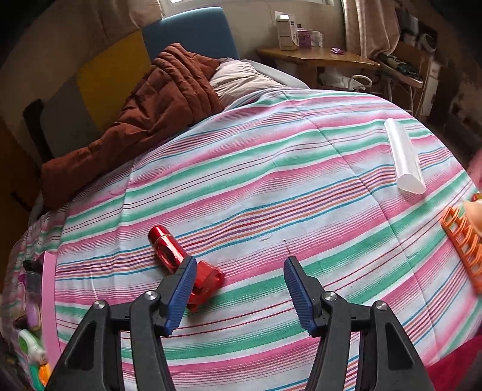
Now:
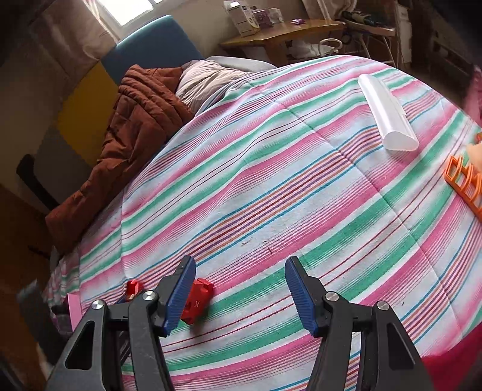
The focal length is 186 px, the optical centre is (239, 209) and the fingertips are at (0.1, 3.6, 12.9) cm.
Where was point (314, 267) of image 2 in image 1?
[327, 273]
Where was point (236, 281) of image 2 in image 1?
[249, 273]
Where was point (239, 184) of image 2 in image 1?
[267, 183]
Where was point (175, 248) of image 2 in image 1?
[186, 230]
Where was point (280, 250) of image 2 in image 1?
[298, 252]
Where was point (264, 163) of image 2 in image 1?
[293, 171]
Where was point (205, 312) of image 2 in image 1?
[210, 302]
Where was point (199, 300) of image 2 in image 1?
[209, 287]
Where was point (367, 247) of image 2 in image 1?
[373, 265]
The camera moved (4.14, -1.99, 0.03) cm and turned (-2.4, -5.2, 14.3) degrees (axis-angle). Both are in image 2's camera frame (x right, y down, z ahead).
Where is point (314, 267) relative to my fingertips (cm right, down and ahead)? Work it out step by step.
In image 1: (327, 273)
Lens distortion: too large to triangulate
Depth by eye ≈ 14.3 cm
Right of the camera ≈ 6.3 cm
Down from the camera ≈ 4.9 cm
Offset = (right, down, depth) - fingertips = (6.3, 4.9, 14.3) - (0.1, 3.6, 12.9) = (6.2, 1.3, 1.4) cm
Between the fingers? no
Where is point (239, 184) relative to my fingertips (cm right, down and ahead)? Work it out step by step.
In image 1: (267, 183)
Lens distortion: small
Corrected for the turn = (267, 183) rotated by (2.4, 5.2, -14.3) degrees = (276, 166)
Disparity in x = 276 - 239 = 37 px
Pixels from centre = 276 - 239 = 37 px
Depth = (focal length · move right - pixels from centre · move ahead) / disparity = (186 · 4.14 - 37 · 0.03) / 37 = (770.04 - 1.11) / 37 = 768.93 / 37 = 20.8 cm
Right of the camera = (x - centre x) · depth / focal length = (239 - 239) · 20.8 / 186 = 0.0 cm
Down from the camera = (y - centre y) · depth / focal length = (184 - 209) · 20.8 / 186 = -2.8 cm
Offset = (right, down, depth) - fingertips = (0.0, -2.8, 20.8) - (0.1, 3.6, 12.9) = (-0.1, -6.4, 7.9) cm
Between the fingers? no
